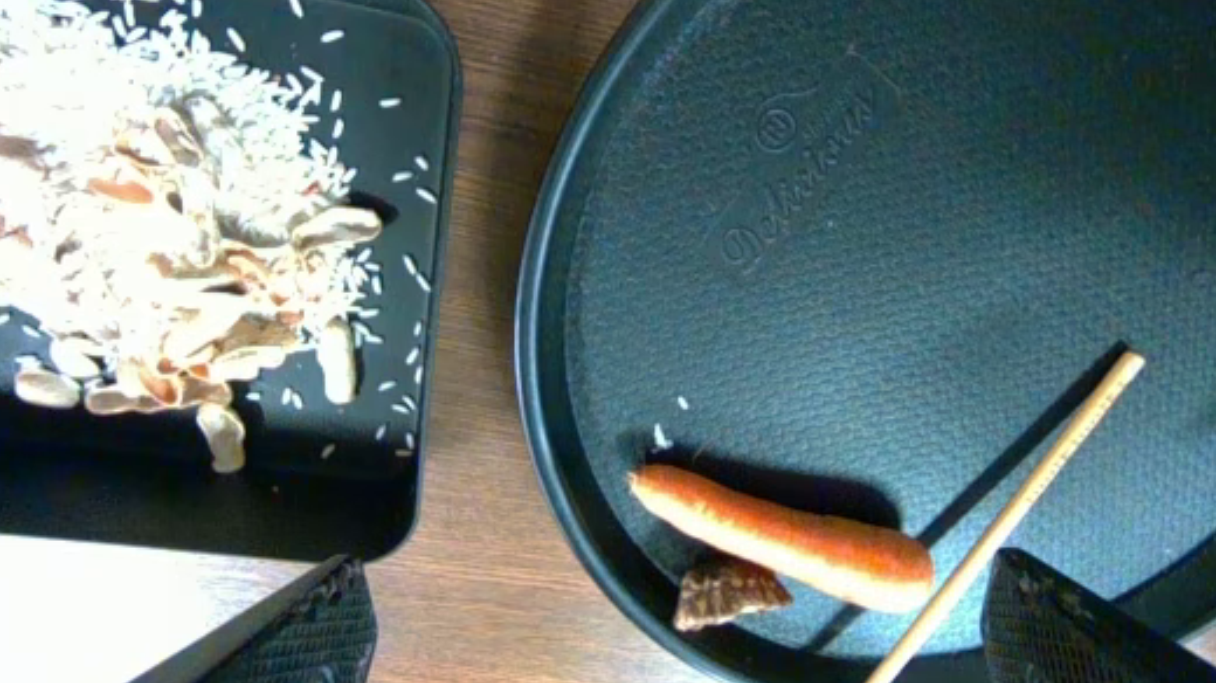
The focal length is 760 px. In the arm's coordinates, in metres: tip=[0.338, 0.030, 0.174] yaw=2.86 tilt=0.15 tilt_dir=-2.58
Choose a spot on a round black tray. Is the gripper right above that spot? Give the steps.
Round black tray: at (990, 183)
Where the gripper would land: (633, 246)
Gap right in the picture ≈ 0.129 m
Gap up in the picture ≈ 0.021 m
Picture right, in the arm's axes = (cos(yaw), sin(yaw)) = (cos(2.86), sin(2.86)) = (-0.961, 0.278)
Picture up, in the arm's axes = (-sin(yaw), cos(yaw)) = (-0.278, -0.961)
Move = gap right × picture right + gap up × picture up = 0.129 × (-0.961, 0.278) + 0.021 × (-0.278, -0.961) = (-0.130, 0.016) m
Goal = tip + move = (0.338, 0.030) + (-0.130, 0.016) = (0.208, 0.046) m
Length of the move = √((-0.130)² + 0.016²) = 0.131 m
Lined up (within 0.02 m)? 0.131 ≥ 0.02, so no
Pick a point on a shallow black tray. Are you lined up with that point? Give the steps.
Shallow black tray: at (169, 466)
Where the gripper would land: (633, 246)
Gap right in the picture ≈ -0.168 m
Gap up in the picture ≈ -0.079 m
Picture right, in the arm's axes = (cos(yaw), sin(yaw)) = (cos(2.86), sin(2.86)) = (-0.961, 0.278)
Picture up, in the arm's axes = (-sin(yaw), cos(yaw)) = (-0.278, -0.961)
Move = gap right × picture right + gap up × picture up = -0.168 × (-0.961, 0.278) + (-0.079) × (-0.278, -0.961) = (0.183, 0.029) m
Goal = tip + move = (0.338, 0.030) + (0.183, 0.029) = (0.521, 0.059) m
Length of the move = √(0.183² + 0.029²) = 0.185 m
Lined up (within 0.02 m)? 0.185 ≥ 0.02, so no
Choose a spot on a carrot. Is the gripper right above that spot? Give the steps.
Carrot: at (779, 536)
Where the gripper would land: (633, 246)
Gap right in the picture ≈ 0.056 m
Gap up in the picture ≈ -0.113 m
Picture right, in the arm's axes = (cos(yaw), sin(yaw)) = (cos(2.86), sin(2.86)) = (-0.961, 0.278)
Picture up, in the arm's axes = (-sin(yaw), cos(yaw)) = (-0.278, -0.961)
Move = gap right × picture right + gap up × picture up = 0.056 × (-0.961, 0.278) + (-0.113) × (-0.278, -0.961) = (-0.022, 0.124) m
Goal = tip + move = (0.338, 0.030) + (-0.022, 0.124) = (0.316, 0.154) m
Length of the move = √((-0.022)² + 0.124²) = 0.126 m
Lined up (within 0.02 m)? 0.126 ≥ 0.02, so no
